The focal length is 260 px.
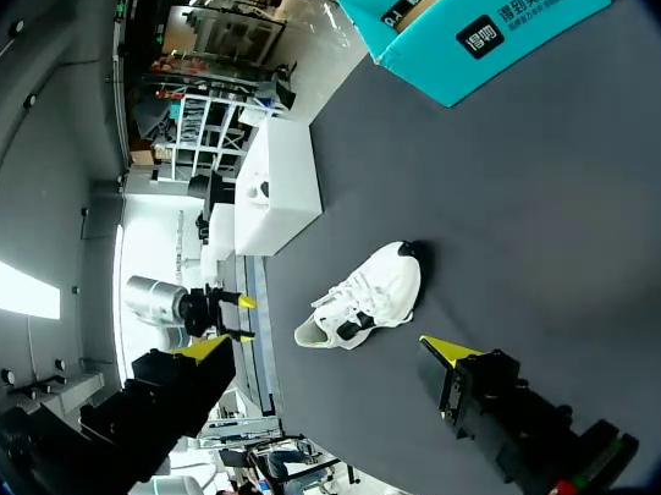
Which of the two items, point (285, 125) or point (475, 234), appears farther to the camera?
point (285, 125)

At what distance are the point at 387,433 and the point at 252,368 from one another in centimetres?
105.4

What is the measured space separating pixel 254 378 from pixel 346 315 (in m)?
1.102

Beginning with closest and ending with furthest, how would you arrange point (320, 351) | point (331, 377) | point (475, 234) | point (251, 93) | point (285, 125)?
point (475, 234)
point (331, 377)
point (320, 351)
point (285, 125)
point (251, 93)

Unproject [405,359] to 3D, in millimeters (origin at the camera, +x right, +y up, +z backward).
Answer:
(128, -193, -398)

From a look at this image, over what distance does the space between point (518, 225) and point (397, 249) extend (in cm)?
17.6

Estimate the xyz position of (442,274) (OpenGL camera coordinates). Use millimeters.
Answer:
(164, -39, -349)

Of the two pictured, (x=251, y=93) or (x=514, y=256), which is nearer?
(x=514, y=256)

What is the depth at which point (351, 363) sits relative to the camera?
0.523 m

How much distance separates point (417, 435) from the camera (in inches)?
13.66

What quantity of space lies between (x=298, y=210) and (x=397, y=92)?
353 mm

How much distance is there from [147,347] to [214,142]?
3.939 meters

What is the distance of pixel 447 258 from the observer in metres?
0.343

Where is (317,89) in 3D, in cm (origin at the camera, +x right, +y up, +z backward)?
(-14.0, 170.8, -240.5)

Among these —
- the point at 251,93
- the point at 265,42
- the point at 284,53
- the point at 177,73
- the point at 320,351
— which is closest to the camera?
the point at 320,351

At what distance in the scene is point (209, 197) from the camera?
3.368 meters

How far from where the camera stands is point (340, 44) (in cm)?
203.4

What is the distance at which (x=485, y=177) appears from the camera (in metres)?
0.289

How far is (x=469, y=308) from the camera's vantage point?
1.007ft

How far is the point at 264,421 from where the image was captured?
1806 mm

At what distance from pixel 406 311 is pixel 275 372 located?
77.5cm

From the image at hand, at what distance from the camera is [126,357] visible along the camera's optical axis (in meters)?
3.262

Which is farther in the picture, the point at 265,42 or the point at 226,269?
the point at 265,42
